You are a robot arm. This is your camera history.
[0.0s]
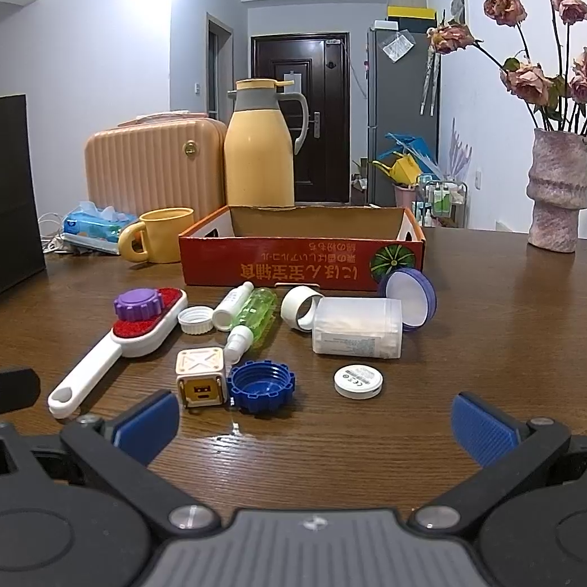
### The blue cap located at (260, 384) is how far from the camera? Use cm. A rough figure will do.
34 cm

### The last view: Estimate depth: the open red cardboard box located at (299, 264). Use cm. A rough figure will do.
54 cm

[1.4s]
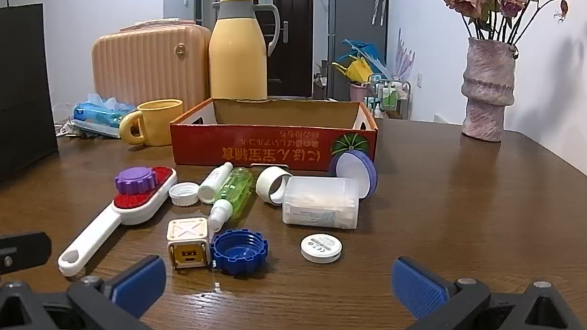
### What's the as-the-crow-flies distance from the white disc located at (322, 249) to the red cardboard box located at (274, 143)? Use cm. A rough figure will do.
24 cm

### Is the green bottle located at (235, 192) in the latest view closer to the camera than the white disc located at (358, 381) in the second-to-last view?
No

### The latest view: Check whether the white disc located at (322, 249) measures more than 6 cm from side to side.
No

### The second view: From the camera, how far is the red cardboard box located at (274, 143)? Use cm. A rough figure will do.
53 cm

